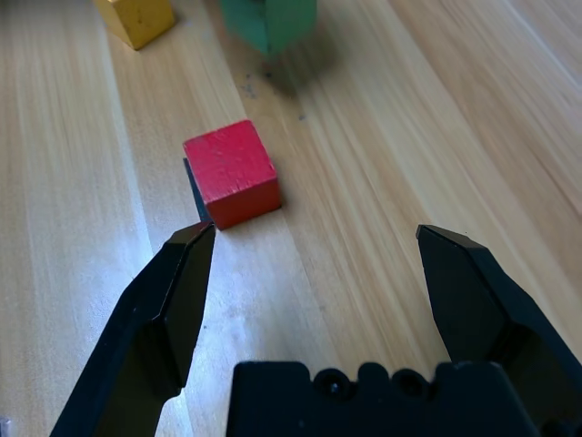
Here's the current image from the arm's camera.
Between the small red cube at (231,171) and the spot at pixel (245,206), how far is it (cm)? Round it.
Approx. 2 centimetres

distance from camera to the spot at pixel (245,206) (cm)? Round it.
Approx. 20 centimetres

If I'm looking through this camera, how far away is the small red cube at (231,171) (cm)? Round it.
Approx. 18 centimetres

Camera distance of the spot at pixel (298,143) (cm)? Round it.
Approx. 23 centimetres

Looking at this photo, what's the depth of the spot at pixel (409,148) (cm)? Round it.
Approx. 23 centimetres

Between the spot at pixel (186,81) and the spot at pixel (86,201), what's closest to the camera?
The spot at pixel (86,201)

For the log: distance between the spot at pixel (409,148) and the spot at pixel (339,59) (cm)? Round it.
Approx. 9 centimetres

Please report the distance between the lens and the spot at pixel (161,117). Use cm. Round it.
Approx. 24 centimetres

